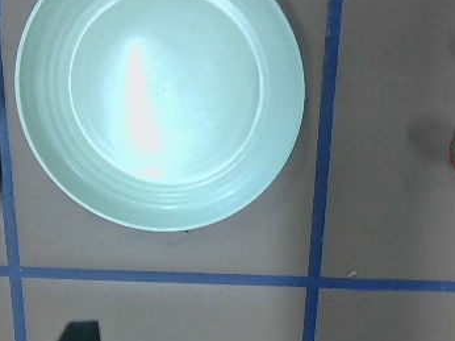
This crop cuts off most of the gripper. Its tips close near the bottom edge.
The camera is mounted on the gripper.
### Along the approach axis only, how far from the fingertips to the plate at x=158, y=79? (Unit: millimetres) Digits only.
288

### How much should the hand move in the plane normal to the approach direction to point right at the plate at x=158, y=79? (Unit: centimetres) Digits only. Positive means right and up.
-7.6, 5.1

